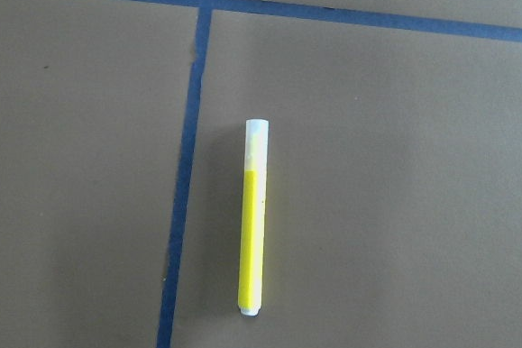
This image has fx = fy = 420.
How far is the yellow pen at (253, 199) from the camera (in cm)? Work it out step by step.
Real size: about 13.3 cm
Opposite edges: (249, 315), (256, 119)
Apparent size = sqrt((256 - 249)^2 + (315 - 119)^2) = 196 px
Depth = focal length * real size / apparent size = 420 * 13.3 / 196 = 28.5 cm
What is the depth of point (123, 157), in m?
0.30
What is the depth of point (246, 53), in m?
0.30
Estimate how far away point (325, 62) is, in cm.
30.1
